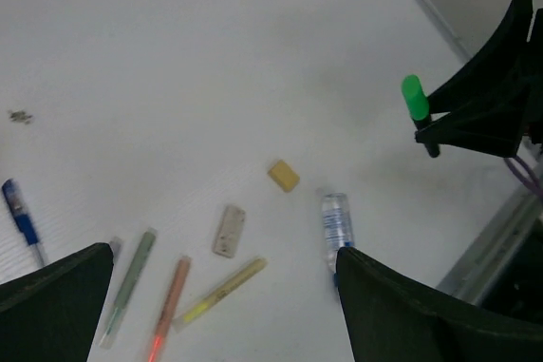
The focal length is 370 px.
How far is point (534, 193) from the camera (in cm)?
57.2
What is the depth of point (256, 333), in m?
0.385
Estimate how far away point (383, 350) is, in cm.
10.2
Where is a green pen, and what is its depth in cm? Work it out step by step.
Pixel: (121, 299)
Edges: (103, 347), (152, 229)
Apparent span = √((152 - 103)² + (347 - 229)²) = 128 px
Physical span ≈ 11.8 cm
Distance from the camera = focal length × physical span / apparent span = 370 × 11.8 / 128 = 34.1 cm
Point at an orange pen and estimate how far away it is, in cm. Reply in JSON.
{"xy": [183, 266], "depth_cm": 37.1}
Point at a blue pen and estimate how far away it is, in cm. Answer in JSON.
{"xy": [9, 189], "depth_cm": 34.1}
